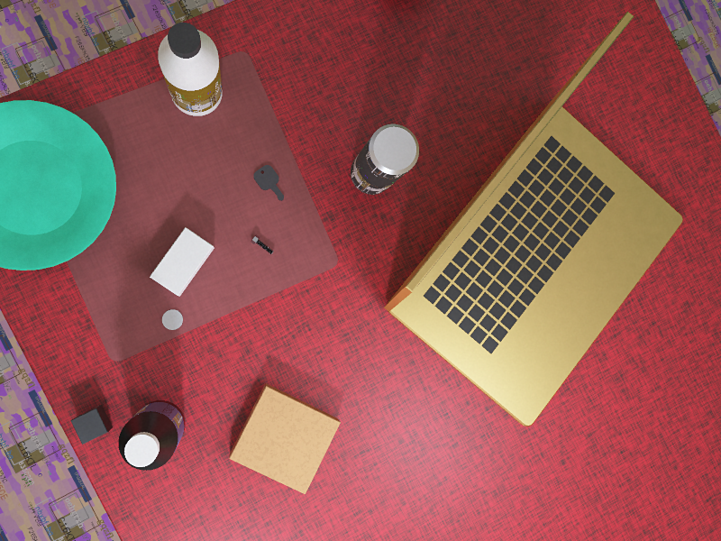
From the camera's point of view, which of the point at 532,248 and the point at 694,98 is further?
the point at 694,98

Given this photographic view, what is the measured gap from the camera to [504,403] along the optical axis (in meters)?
0.821

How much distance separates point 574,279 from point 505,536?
32.9cm

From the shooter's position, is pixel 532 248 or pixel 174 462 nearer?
pixel 174 462

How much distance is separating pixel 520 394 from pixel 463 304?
0.433ft

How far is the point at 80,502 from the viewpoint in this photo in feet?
4.486

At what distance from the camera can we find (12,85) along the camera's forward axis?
138.6 cm

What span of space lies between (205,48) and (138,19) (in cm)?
89.5

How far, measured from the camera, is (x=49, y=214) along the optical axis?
75.2 cm

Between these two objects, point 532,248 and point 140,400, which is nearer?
point 140,400

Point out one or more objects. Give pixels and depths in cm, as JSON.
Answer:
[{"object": "box", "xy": [182, 261], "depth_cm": 75.0}, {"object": "block", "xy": [91, 424], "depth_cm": 72.5}, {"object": "can", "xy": [385, 159], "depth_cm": 68.6}]

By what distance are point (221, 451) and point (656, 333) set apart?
568 millimetres

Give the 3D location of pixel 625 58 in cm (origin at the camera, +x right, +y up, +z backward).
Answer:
(35.0, 28.0, -88.6)

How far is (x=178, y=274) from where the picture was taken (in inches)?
29.46

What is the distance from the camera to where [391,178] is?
2.339ft

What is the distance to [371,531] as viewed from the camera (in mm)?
799

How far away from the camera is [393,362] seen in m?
0.813

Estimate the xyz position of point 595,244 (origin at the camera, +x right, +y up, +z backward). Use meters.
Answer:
(0.297, 0.033, -0.852)
